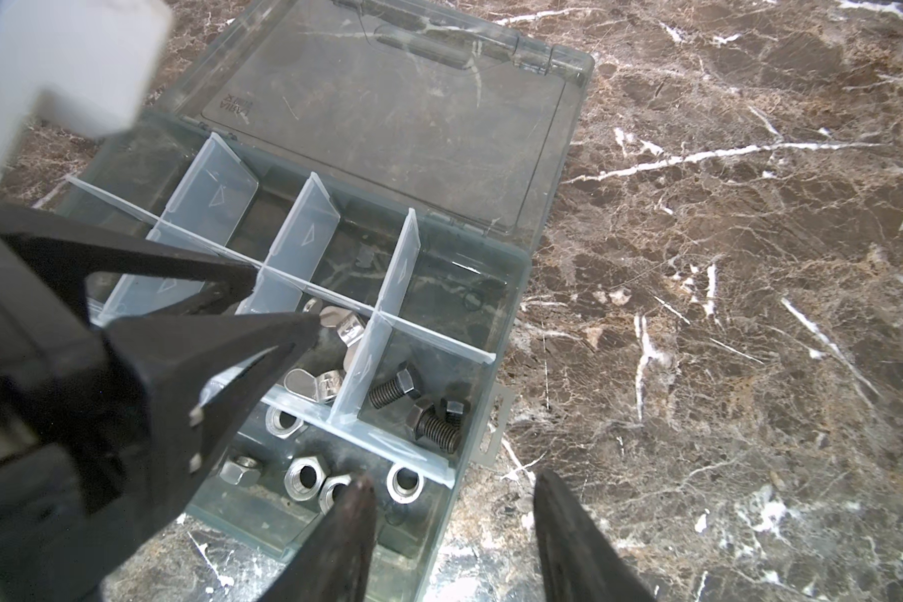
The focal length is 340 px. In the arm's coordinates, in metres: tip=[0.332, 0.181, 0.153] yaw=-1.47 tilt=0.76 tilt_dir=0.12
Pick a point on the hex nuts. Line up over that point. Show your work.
Hex nuts: pixel (308, 475)
Going straight down, the gripper lands at: (456, 446)
Error right in the picture ≈ -0.097 m
Error up in the picture ≈ -0.018 m
Picture right, in the arm's axes = (cos(yaw), sin(yaw)) = (cos(-1.47), sin(-1.47)) = (0.101, -0.995)
Picture up, in the arm's axes = (-sin(yaw), cos(yaw)) = (0.995, 0.101)
Move = error right · picture right + error up · picture up = -0.097 · (0.101, -0.995) + (-0.018) · (0.995, 0.101) = (-0.028, 0.095) m
Goal = tip + move = (0.332, 0.181) + (-0.028, 0.095) = (0.304, 0.276) m
Distance to move = √((-0.028)² + 0.095²) = 0.099 m
Lined up before the move (within 0.02 m)? 0.099 ≥ 0.02, so no
